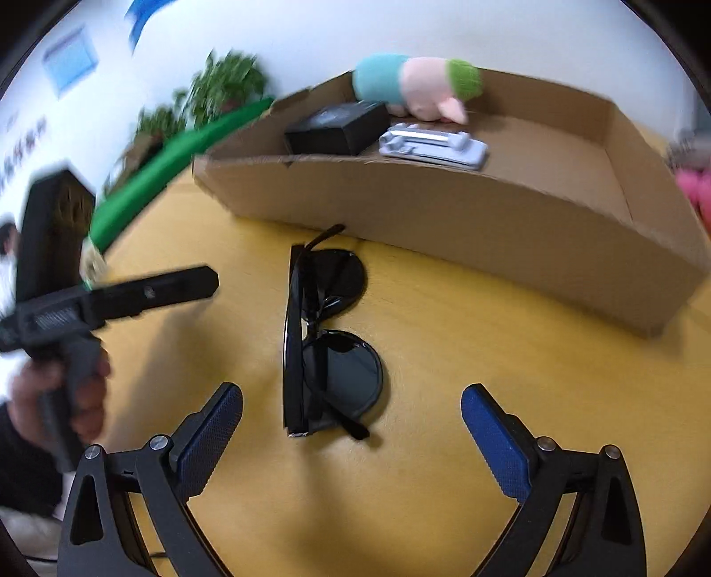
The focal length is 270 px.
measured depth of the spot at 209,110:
35.9in
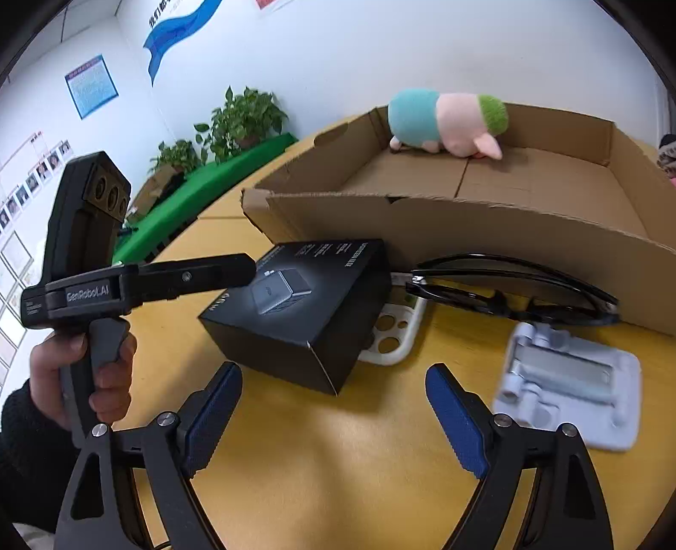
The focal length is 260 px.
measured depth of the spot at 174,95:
50.8in
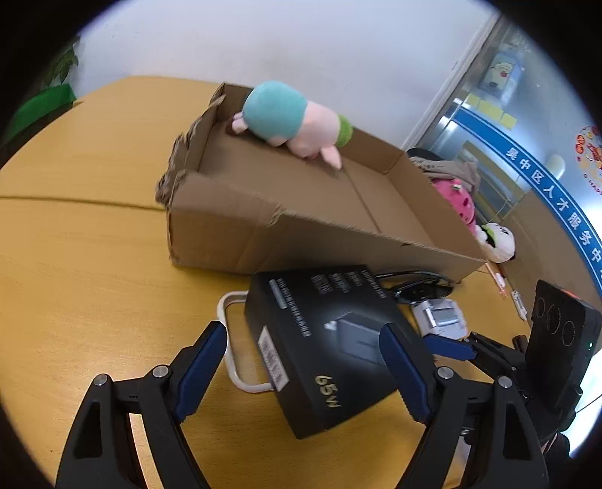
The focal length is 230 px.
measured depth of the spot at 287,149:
14.7in
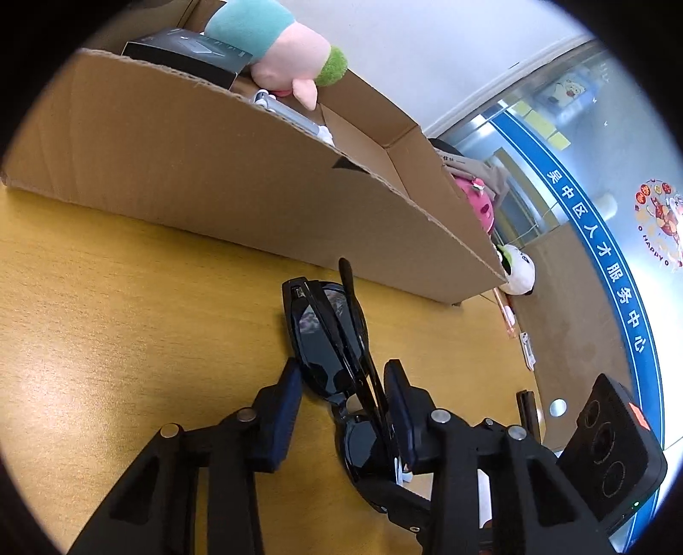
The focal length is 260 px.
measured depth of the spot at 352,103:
13.6in
